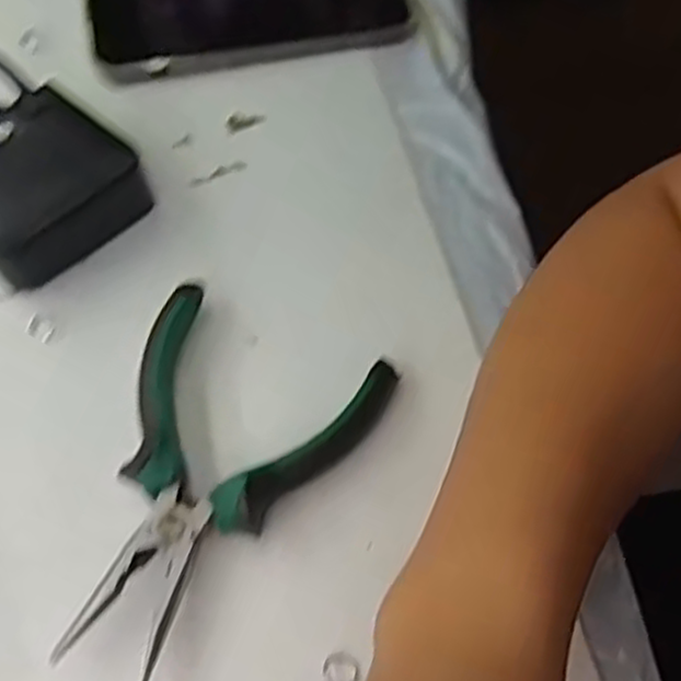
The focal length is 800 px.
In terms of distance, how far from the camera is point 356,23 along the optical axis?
42.7cm

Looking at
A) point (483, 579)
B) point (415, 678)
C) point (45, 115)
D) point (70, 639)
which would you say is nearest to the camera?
point (415, 678)

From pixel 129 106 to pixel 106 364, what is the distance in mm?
142

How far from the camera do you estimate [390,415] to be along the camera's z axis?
31.8 cm

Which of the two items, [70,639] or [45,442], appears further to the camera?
[45,442]

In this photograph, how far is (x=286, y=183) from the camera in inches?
15.06

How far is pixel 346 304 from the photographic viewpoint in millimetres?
346

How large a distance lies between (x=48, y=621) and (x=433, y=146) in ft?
0.870

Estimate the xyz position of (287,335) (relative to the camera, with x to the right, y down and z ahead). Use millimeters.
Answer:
(-22, -1, 337)

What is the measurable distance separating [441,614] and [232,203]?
23.7cm

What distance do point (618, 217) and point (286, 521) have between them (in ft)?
0.549

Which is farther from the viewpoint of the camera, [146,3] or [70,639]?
[146,3]

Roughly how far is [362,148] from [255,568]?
208 mm

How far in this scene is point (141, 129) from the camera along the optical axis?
402 millimetres

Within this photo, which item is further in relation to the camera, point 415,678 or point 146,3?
point 146,3

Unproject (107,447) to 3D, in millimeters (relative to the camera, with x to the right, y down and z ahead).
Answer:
(-89, 41, 306)

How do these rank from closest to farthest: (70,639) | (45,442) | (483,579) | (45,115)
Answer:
(483,579) → (70,639) → (45,442) → (45,115)

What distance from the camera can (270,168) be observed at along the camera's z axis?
1.267ft

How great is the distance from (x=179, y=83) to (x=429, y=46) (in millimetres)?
125

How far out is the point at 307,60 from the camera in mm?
412

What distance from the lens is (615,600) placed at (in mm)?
287

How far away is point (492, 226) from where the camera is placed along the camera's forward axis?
37.1 cm

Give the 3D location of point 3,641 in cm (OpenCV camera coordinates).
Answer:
(-11.9, 10.6, 27.6)
